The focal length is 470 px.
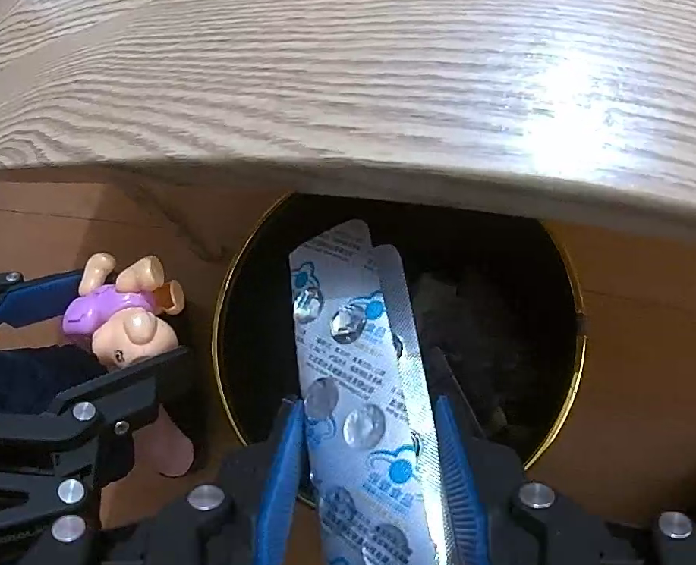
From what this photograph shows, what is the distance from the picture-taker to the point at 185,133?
0.124 meters

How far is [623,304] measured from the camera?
0.454 metres

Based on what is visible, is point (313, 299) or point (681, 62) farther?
point (313, 299)

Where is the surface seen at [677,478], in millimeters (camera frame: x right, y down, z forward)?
(356, 213, 379)

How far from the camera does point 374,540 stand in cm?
9.2

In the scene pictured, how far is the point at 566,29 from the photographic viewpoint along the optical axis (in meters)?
0.093

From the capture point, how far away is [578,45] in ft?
0.298

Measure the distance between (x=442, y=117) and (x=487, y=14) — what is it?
36 mm

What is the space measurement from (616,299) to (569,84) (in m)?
0.451

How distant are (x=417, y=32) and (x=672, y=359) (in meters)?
0.483

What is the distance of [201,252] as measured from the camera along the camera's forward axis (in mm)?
632

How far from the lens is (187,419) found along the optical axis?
589 mm

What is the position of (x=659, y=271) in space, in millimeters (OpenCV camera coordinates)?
(356, -15, 448)

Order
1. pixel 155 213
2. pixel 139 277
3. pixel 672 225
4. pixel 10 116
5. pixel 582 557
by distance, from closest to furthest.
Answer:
pixel 582 557 → pixel 672 225 → pixel 139 277 → pixel 10 116 → pixel 155 213

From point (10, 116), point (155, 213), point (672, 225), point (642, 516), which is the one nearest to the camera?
point (672, 225)

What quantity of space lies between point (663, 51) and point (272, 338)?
1.117ft

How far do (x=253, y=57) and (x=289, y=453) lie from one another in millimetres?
109

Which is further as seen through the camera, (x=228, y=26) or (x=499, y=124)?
(x=228, y=26)

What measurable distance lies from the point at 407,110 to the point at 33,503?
0.415ft

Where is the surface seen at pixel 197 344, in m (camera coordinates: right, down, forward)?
(-0.213, 0.087, 0.632)

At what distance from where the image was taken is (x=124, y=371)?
131 mm

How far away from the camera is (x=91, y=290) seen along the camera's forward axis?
0.169 meters

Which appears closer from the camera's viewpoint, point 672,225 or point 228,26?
point 672,225
